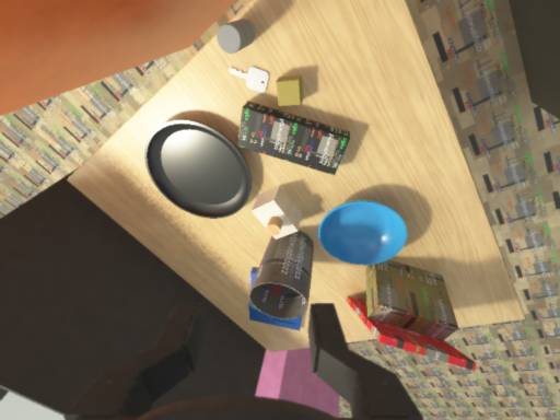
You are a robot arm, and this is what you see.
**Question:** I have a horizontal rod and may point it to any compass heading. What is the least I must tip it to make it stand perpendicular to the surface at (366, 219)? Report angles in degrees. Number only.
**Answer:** 90

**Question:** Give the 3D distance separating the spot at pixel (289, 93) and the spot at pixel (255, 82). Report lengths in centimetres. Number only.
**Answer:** 5.5

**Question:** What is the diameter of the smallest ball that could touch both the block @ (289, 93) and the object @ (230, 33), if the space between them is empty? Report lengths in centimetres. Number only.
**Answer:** 5.1

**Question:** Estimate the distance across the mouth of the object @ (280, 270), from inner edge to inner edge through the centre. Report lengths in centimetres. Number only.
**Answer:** 9.6

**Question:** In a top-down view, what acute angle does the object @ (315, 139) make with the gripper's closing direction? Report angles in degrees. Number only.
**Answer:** 12

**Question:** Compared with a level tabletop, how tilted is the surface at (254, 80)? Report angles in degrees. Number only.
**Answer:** 0

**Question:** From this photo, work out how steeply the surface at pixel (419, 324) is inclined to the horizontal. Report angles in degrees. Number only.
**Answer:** 0

